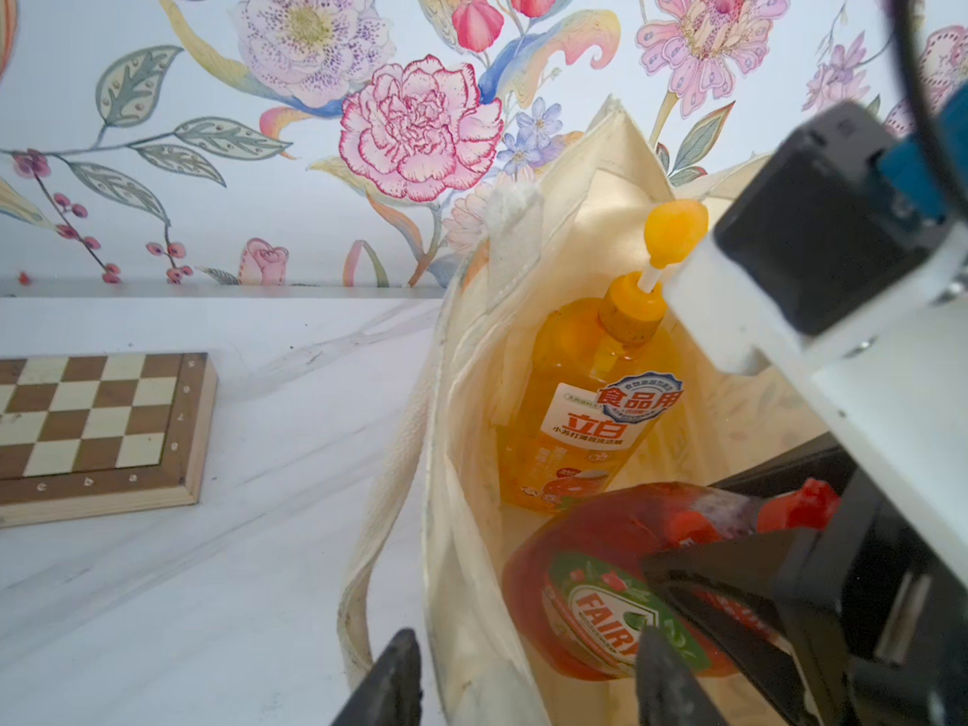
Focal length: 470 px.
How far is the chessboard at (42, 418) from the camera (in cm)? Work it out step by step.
Actual size: about 12.4 cm
Edges: (40, 358), (47, 520)
Size in pixels = sqrt((47 - 40)^2 + (520 - 358)^2) = 162 px
Depth = focal length * actual size / size in pixels = 470 * 12.4 / 162 = 36.0 cm
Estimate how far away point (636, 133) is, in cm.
21.7
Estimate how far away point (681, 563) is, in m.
0.14
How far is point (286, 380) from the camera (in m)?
0.44
